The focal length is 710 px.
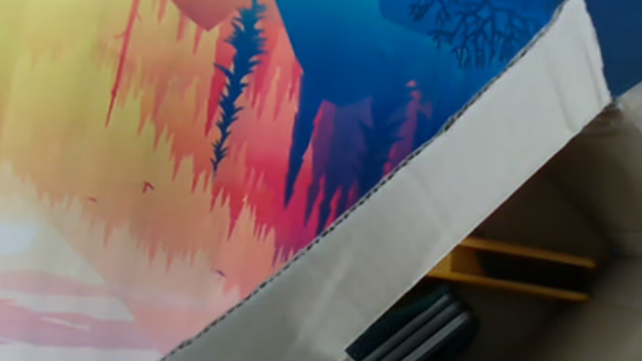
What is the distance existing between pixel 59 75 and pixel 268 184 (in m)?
0.120

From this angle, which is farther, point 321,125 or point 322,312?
point 321,125

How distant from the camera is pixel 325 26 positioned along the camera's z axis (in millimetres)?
404

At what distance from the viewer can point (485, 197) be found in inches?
10.41

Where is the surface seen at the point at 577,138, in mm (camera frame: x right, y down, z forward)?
(127, -21, 345)

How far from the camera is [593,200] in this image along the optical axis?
0.395m

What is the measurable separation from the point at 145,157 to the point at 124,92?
0.035m

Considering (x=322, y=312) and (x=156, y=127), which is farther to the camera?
(x=156, y=127)

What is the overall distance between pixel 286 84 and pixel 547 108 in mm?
177

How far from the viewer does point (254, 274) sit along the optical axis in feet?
1.321

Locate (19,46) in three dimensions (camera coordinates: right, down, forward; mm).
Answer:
(-152, -68, 386)

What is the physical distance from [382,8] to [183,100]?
122mm

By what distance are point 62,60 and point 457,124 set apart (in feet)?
0.775

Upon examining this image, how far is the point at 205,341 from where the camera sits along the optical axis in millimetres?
231

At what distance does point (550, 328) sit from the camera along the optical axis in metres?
0.404

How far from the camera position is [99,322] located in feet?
1.291

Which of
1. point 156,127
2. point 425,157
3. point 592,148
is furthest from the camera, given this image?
point 156,127

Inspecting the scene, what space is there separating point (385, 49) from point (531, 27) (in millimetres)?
90

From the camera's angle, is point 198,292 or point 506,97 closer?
point 506,97

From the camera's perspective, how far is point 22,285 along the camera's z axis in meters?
0.388

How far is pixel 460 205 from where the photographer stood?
0.259 metres

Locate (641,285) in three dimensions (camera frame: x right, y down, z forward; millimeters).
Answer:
(170, 56, 366)

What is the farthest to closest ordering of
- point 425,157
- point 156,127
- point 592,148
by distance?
point 156,127 → point 592,148 → point 425,157
